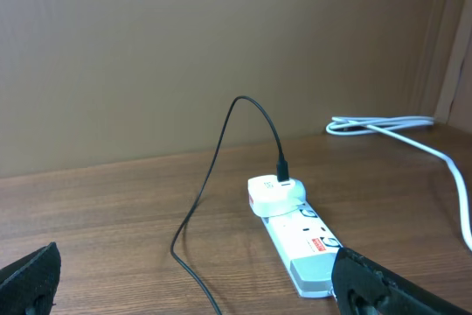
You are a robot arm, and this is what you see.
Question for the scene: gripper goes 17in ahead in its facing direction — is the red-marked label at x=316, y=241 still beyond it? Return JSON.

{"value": false}

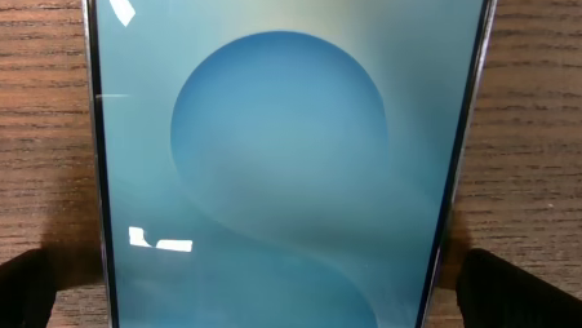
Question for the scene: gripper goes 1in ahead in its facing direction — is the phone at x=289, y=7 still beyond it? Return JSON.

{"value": false}

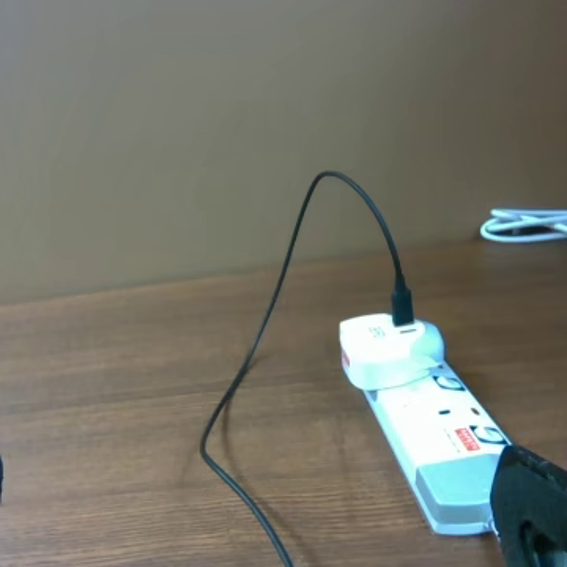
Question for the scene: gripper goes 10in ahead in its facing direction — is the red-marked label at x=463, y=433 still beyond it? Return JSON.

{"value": false}

